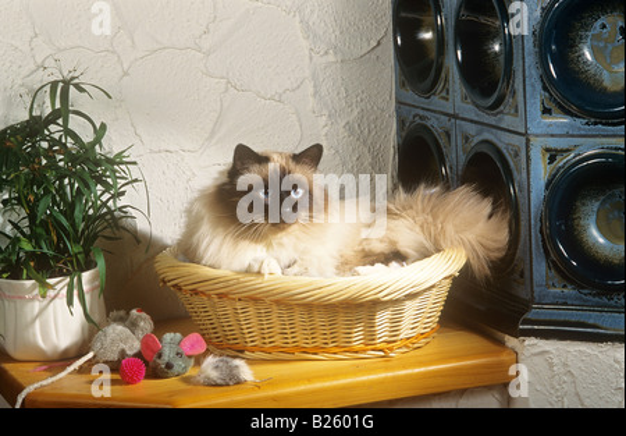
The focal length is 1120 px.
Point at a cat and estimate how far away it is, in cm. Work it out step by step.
Pixel: (319, 224)
Edges: (188, 216), (505, 233)
Apparent size = √((505 - 188)² + (233 - 216)²) = 317 px
True size ≈ 52.0 cm
Depth = focal length · true size / apparent size = 1120 · 52.0 / 317 = 183.7 cm
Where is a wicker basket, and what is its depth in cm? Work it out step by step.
Pixel: (313, 309)
Edges: (188, 309), (441, 307)
Apparent size = √((441 - 188)² + (309 - 307)²) = 253 px
True size ≈ 39.9 cm
Depth = focal length · true size / apparent size = 1120 · 39.9 / 253 = 176.6 cm
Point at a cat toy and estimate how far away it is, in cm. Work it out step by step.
Pixel: (107, 346)
Edges: (15, 404), (150, 318)
Apparent size = √((150 - 15)² + (404 - 318)²) = 160 px
True size ≈ 25.4 cm
Depth = focal length · true size / apparent size = 1120 · 25.4 / 160 = 177.8 cm
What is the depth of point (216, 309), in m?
1.783
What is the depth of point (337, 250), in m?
1.840
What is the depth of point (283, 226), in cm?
180.8
